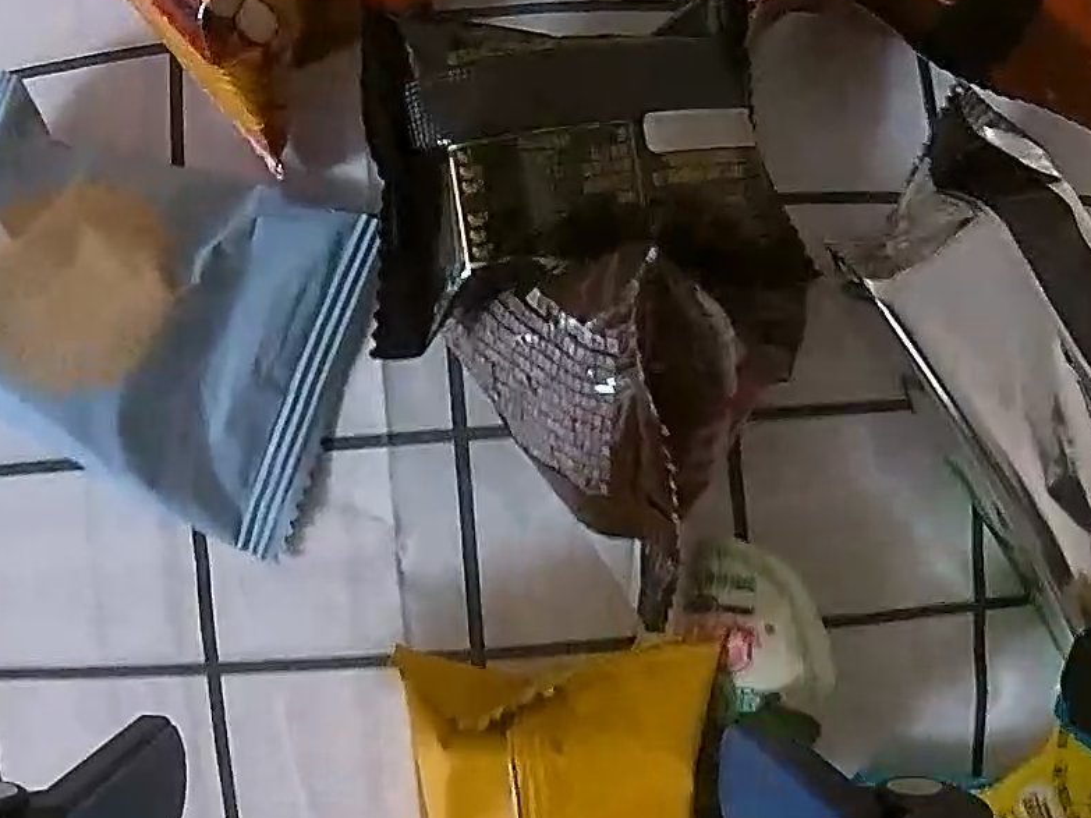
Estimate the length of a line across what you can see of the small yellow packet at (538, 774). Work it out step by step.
Real size ≈ 4.5 cm
Opposite edges: (415, 780), (695, 768)
Apparent size = √((695 − 415)² + (780 − 768)²) = 280 px
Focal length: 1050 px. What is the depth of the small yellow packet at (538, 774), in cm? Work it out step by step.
Distance from the camera = focal length × real size / apparent size = 1050 × 4.5 / 280 = 16.9 cm
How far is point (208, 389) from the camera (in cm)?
17.3
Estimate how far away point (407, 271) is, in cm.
15.5
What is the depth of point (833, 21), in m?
0.175
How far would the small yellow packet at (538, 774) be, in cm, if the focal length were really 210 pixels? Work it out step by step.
Distance from the camera = focal length × real size / apparent size = 210 × 4.5 / 280 = 3.4 cm
